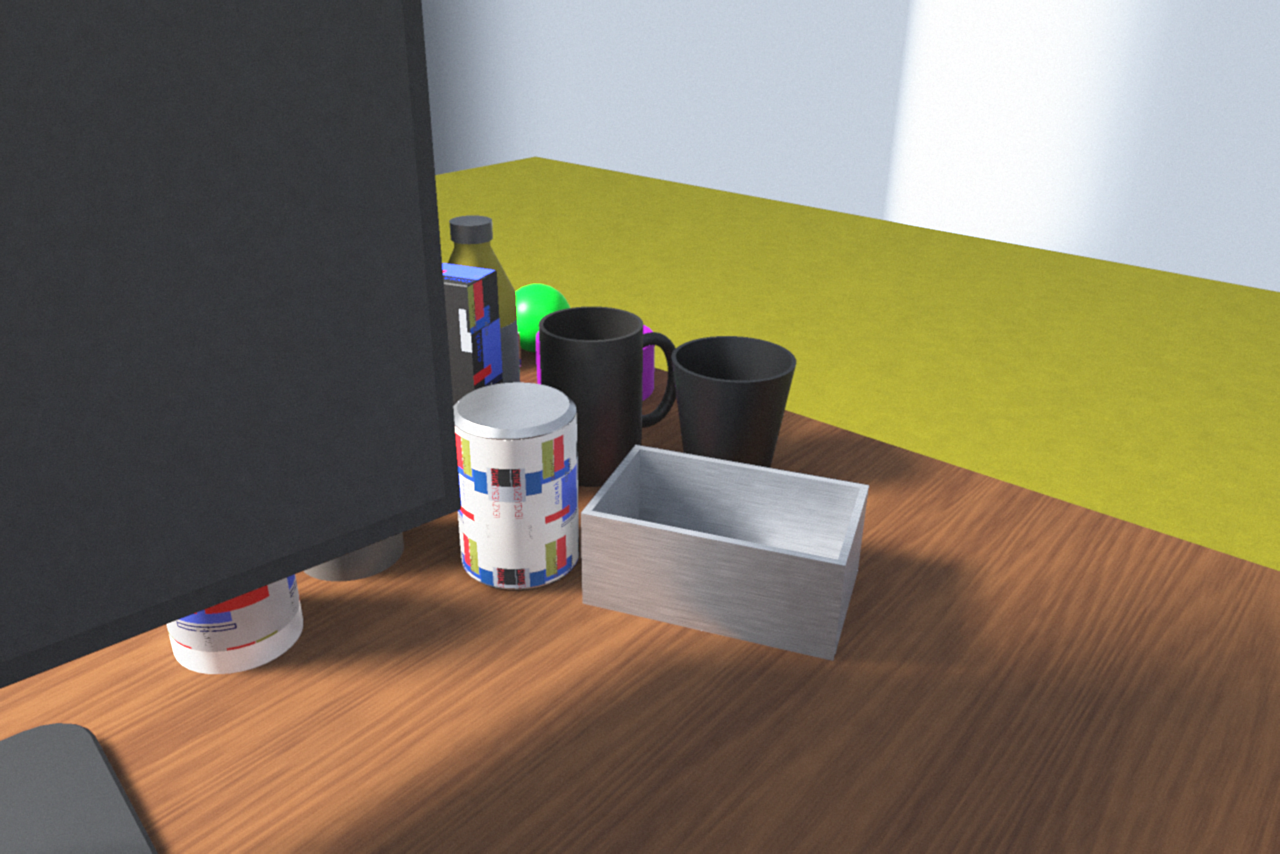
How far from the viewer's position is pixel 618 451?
2.302 feet

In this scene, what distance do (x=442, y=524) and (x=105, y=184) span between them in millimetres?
362

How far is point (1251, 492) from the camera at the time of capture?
2608 mm

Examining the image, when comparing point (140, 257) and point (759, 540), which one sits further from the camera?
point (759, 540)

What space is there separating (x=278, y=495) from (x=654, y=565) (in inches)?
8.54

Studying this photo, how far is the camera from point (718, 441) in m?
0.678

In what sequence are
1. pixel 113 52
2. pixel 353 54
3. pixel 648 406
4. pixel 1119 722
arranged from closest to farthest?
pixel 113 52 < pixel 353 54 < pixel 1119 722 < pixel 648 406

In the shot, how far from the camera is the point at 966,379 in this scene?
328.8 centimetres

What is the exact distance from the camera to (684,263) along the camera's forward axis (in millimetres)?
4492

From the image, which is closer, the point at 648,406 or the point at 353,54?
the point at 353,54

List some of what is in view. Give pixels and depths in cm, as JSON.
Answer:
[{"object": "cup", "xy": [732, 405], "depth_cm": 66.0}, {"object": "can", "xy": [517, 485], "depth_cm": 55.4}]

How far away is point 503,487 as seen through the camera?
0.554 meters

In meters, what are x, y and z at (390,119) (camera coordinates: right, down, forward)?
(-0.102, -0.125, 0.394)

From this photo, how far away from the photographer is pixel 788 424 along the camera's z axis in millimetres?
807

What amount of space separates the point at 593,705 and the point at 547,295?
19.47 inches

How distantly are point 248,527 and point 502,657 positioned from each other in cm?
17.4

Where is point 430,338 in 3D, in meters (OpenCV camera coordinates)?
(-0.096, -0.040, 0.442)

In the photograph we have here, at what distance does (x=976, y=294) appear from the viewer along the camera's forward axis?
13.544ft
